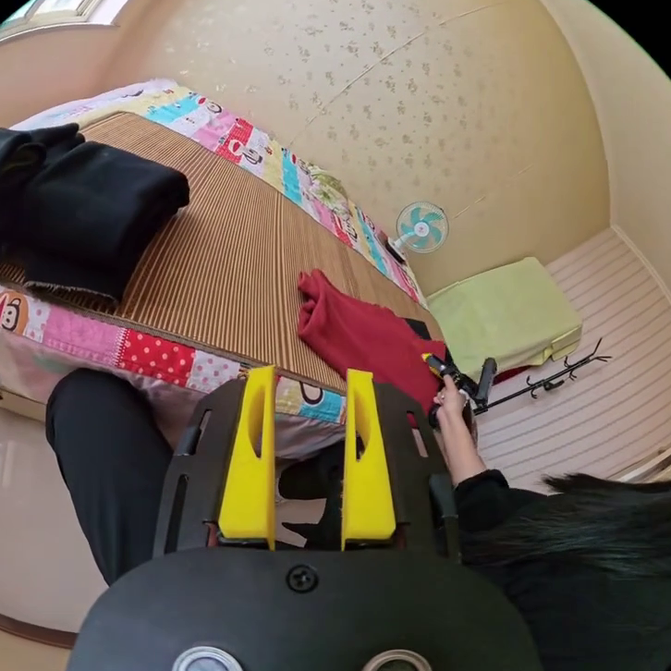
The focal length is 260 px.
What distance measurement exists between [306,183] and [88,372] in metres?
1.44

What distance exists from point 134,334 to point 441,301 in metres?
2.75

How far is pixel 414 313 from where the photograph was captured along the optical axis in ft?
4.74

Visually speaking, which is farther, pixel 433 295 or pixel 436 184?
pixel 433 295

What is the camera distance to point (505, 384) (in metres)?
2.33

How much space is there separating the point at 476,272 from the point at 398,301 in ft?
5.65

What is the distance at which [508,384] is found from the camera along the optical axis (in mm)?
2308

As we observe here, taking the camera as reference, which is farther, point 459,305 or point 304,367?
point 459,305

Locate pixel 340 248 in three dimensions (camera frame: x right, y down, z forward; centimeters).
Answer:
(2.6, -38.9, 113.7)

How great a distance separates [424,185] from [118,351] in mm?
2137

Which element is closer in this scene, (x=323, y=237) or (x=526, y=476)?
(x=323, y=237)

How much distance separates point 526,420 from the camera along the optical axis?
2134mm

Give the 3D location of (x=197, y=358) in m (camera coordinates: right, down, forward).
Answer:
(-0.215, 0.030, 0.369)

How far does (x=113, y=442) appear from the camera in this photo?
21.6 cm

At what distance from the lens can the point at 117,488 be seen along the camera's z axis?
0.18 metres

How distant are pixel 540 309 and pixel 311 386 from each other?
8.361ft

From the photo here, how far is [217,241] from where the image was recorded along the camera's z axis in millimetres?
551

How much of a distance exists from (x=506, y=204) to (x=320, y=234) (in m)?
1.93

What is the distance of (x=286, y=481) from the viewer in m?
0.83

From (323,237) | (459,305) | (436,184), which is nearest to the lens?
(323,237)

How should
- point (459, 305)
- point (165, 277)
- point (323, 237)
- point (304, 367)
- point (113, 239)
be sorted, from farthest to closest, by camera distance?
point (459, 305) → point (323, 237) → point (304, 367) → point (165, 277) → point (113, 239)

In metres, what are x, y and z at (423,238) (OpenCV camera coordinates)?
(0.636, -0.704, 1.784)

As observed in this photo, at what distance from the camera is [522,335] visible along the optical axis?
207.2 centimetres
